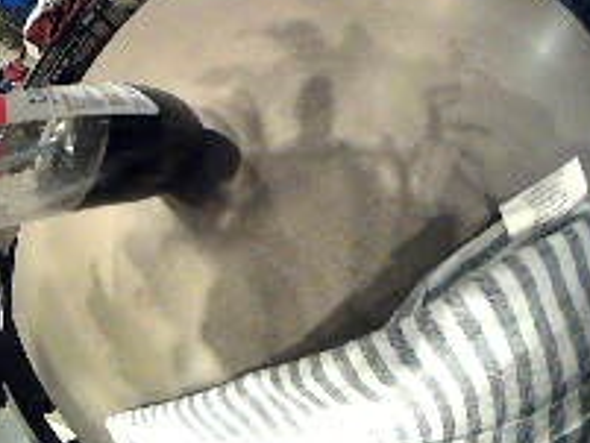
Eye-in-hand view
### Tell me if the surface at x=321, y=192 is nearer to the camera than 4 cm.
no

### What depth would a depth sensor at the camera report for the surface at x=206, y=127? No need to be exact.
~12 cm

### Quick one: depth of the surface at x=385, y=121? No need to be exact.
~10 cm

### Distance, the surface at x=297, y=236 to the surface at x=385, y=121? No need to be exact.
~7 cm

### Straight-line distance, the surface at x=394, y=206 to the surface at x=377, y=283? No need to be exact.
~4 cm

